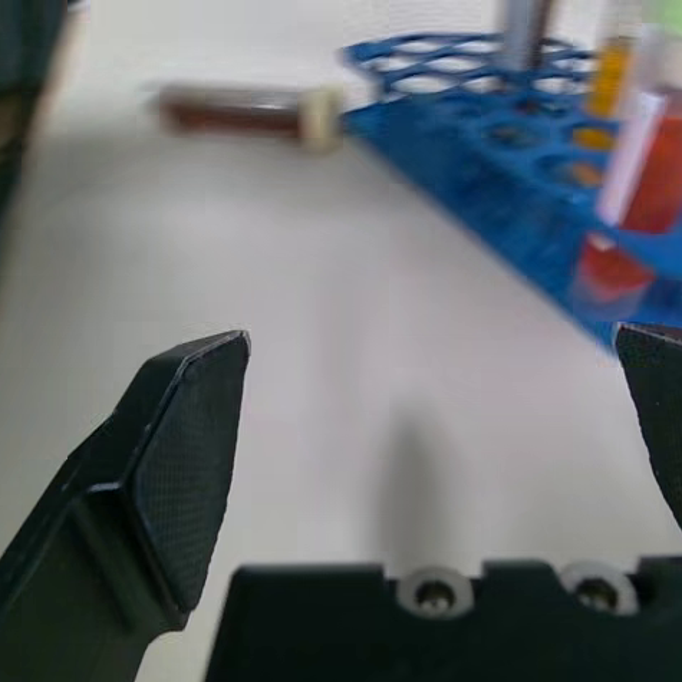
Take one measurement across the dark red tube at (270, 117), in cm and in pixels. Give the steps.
Actual size ≈ 10.3 cm
Edge pixels: (161, 115), (340, 119)
Size in the image = √((340 − 161)² + (119 − 115)²) = 179 px
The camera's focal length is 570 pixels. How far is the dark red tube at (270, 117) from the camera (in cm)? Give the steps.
Distance from the camera = focal length × actual size / size in the image = 570 × 10.3 / 179 = 32.8 cm
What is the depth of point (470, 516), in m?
0.164
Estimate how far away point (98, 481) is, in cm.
5.9
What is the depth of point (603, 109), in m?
0.266
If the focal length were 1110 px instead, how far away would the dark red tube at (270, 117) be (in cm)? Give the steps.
Distance from the camera = focal length × actual size / size in the image = 1110 × 10.3 / 179 = 63.9 cm
